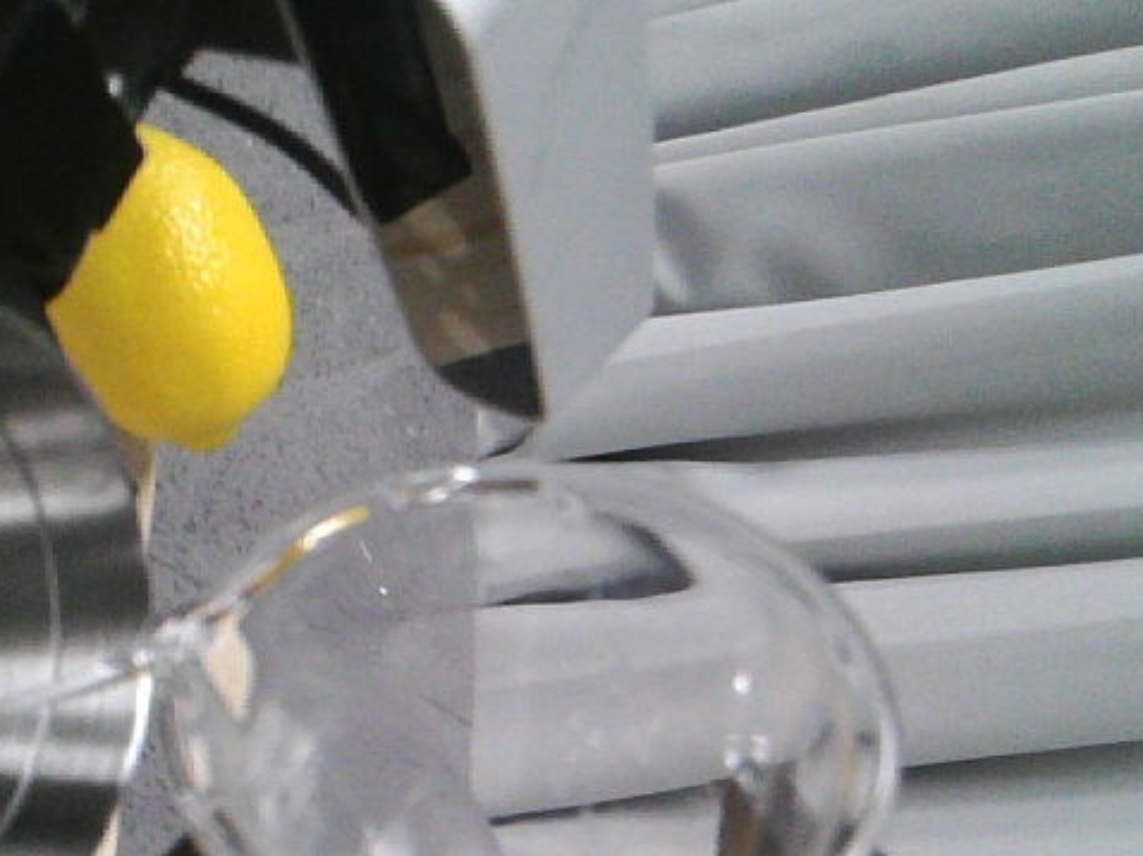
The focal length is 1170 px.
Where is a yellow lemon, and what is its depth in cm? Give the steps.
Pixel: (170, 316)
Opposite edges: (122, 427), (241, 190)
Span in the image = √((241 − 122)² + (427 − 190)²) = 265 px
Actual span ≈ 7.2 cm
Depth = focal length × actual span ÷ span in the image = 1170 × 7.2 ÷ 265 = 31.8 cm
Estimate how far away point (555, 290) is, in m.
0.13
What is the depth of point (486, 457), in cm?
71.7
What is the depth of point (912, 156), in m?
0.67
